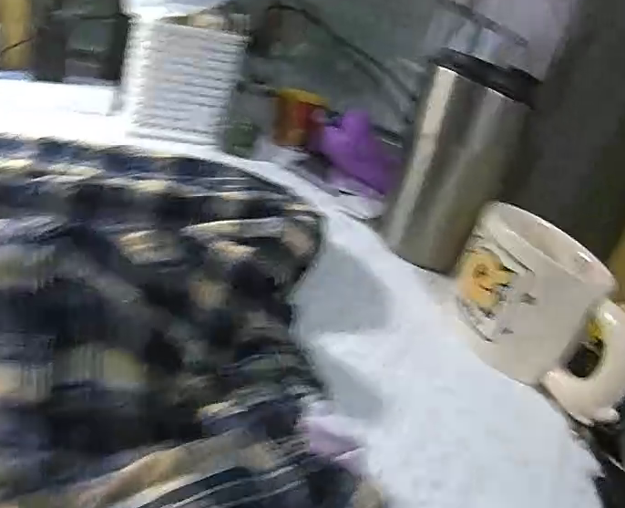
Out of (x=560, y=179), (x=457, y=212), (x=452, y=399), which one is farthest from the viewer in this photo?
(x=560, y=179)

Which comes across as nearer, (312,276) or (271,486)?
(271,486)

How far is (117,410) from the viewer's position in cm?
17.9

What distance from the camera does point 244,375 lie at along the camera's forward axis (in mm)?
217

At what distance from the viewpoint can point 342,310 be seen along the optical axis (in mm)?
322

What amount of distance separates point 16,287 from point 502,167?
33.3cm

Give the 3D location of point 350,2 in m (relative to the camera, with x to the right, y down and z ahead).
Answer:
(0.057, -0.296, 0.609)

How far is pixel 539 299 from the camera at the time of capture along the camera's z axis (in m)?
0.31

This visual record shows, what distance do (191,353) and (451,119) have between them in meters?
0.27

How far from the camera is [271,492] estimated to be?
0.15 meters

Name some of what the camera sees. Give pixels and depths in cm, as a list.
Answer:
- cream mug [540, 306]: 31.3 cm
- steel tumbler [458, 160]: 39.3 cm

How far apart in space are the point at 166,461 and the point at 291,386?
8.7 cm

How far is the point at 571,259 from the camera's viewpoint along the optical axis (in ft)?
1.23

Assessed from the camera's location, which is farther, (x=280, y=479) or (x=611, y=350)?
(x=611, y=350)

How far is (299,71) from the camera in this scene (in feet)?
2.01

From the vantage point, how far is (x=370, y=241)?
1.429 feet

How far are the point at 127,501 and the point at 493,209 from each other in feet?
0.98

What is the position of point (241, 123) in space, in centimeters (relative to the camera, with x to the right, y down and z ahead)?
(-6.1, -12.4, 51.6)
